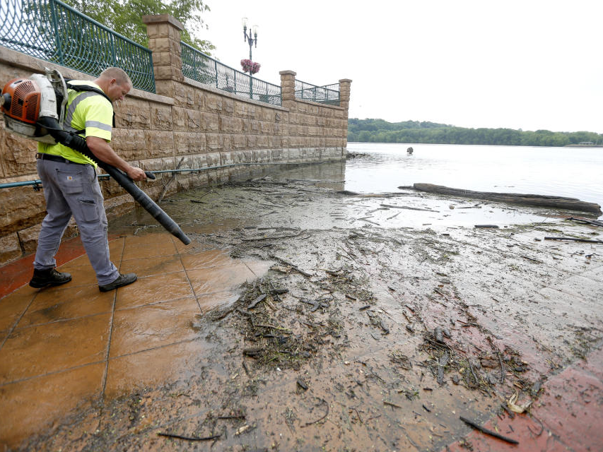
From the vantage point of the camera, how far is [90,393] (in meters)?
1.61

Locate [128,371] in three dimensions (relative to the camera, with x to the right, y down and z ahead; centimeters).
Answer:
(-104, 87, 178)

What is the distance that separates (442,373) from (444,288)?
124 centimetres

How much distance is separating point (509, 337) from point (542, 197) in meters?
6.77

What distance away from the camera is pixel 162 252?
12.0 ft

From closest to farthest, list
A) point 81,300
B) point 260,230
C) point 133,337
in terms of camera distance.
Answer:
point 133,337, point 81,300, point 260,230

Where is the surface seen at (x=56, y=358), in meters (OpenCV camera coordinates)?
(-1.54, 0.83, 1.86)

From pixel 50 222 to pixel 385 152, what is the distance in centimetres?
3739

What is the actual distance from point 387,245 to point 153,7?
744 inches

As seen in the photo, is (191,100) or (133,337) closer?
(133,337)

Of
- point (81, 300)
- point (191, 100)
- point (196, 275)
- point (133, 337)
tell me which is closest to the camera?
point (133, 337)

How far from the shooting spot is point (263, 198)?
283 inches

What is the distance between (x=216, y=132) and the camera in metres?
9.18

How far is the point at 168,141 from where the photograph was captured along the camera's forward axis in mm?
6839

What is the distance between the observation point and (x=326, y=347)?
203cm

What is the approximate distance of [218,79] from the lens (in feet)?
31.4

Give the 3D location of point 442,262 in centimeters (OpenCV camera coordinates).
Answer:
(166, 43, 358)

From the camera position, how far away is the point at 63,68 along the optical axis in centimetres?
390

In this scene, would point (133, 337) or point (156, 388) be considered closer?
point (156, 388)

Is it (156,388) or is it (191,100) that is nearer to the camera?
(156,388)

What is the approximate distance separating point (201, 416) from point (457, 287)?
2496mm

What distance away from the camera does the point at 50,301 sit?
2.47 metres

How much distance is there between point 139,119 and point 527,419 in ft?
22.1
